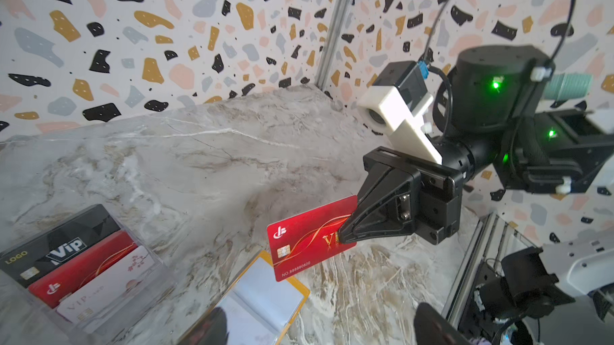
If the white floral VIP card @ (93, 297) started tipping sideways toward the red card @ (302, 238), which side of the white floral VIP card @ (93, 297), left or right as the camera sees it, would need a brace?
Right

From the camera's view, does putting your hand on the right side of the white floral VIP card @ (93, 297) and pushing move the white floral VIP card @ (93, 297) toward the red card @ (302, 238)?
No

